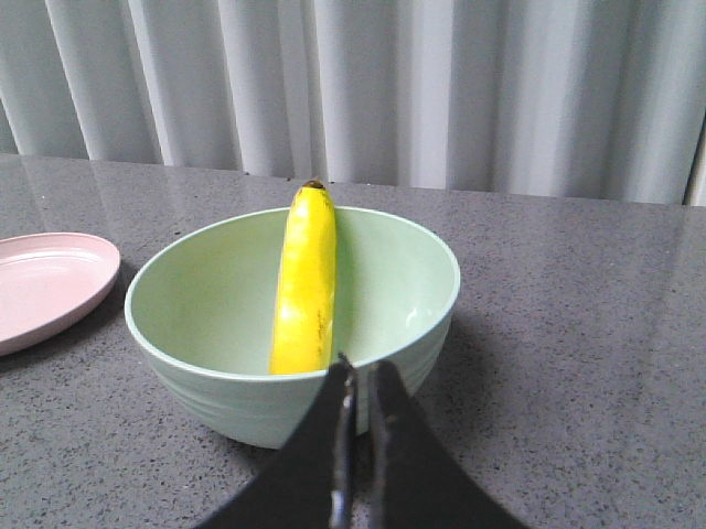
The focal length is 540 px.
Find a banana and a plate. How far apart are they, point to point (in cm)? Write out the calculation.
Banana: pixel (302, 330), depth ≈ 34.5 cm
Plate: pixel (57, 276), depth ≈ 52.4 cm
Offset in the image plane ≈ 25.4 cm
Depth offset = 52.4 - 34.5 = 17.9 cm
Straight-line distance = √(offset in the image plane² + depth offset²) = √(25.4² + 17.9²) = 31.1 cm
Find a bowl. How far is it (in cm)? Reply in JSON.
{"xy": [200, 302], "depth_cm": 37.1}
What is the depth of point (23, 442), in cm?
34.1
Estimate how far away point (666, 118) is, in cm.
58.2
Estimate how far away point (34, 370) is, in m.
0.403
